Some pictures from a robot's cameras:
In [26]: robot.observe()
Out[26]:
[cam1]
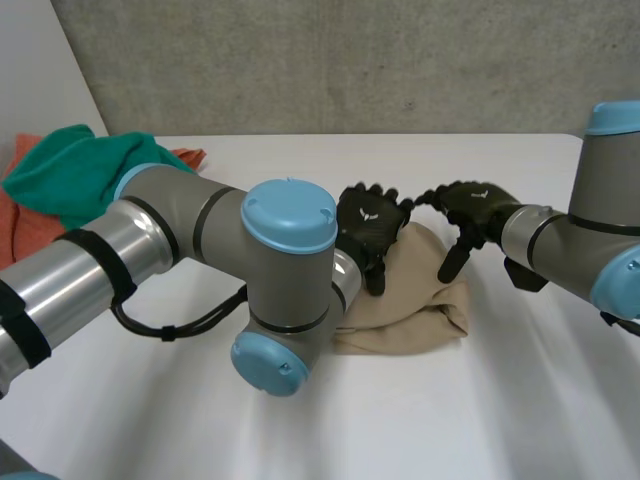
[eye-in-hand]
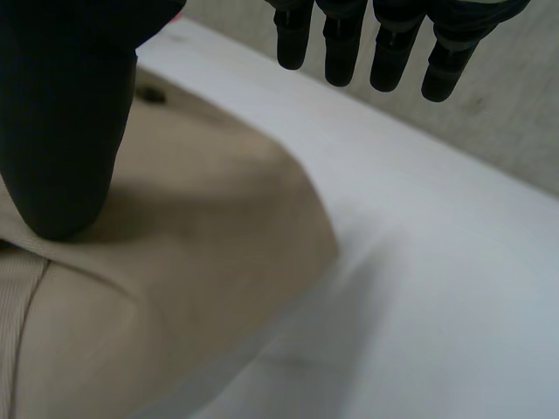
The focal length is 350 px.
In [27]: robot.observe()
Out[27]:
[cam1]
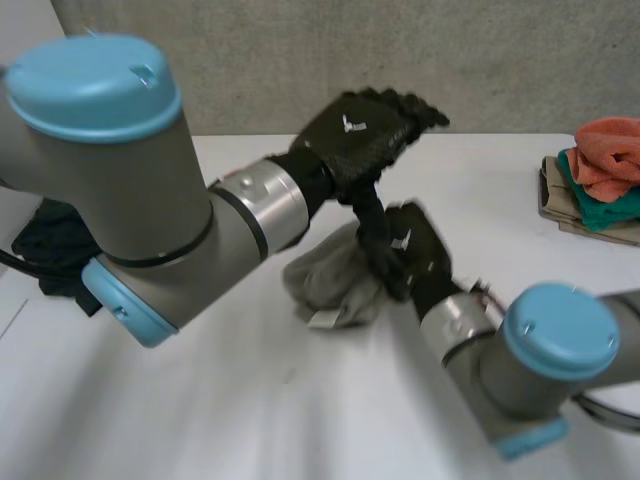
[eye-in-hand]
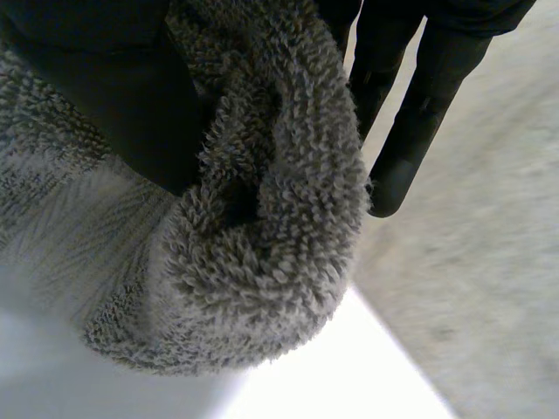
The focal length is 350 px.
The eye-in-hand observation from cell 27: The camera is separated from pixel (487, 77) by 0.613 m.
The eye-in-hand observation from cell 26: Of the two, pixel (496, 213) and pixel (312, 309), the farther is pixel (496, 213).
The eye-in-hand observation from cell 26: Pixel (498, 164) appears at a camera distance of 0.533 m.
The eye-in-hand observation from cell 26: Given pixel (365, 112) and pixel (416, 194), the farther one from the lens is pixel (365, 112).
